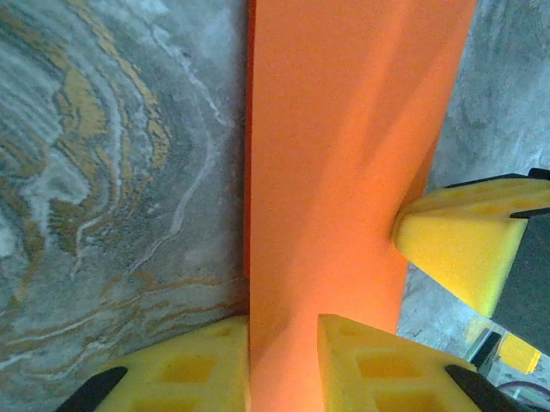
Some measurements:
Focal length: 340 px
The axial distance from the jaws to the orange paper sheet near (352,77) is 2.7 centimeters.
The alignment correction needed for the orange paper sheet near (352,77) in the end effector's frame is 1.8 centimeters right and 6.4 centimeters up.
